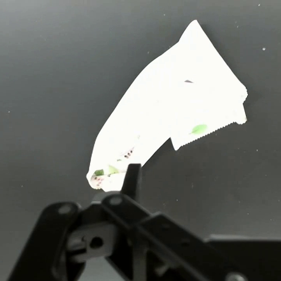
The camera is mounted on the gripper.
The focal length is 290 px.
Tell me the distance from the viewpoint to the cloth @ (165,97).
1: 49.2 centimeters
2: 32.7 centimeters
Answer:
2: 32.7 centimeters
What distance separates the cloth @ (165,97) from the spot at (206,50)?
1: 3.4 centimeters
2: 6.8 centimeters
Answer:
2: 6.8 centimeters
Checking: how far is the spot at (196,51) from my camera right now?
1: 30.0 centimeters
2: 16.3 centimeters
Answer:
1: 30.0 centimeters
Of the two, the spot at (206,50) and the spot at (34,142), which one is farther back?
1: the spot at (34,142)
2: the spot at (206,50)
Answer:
1: the spot at (34,142)
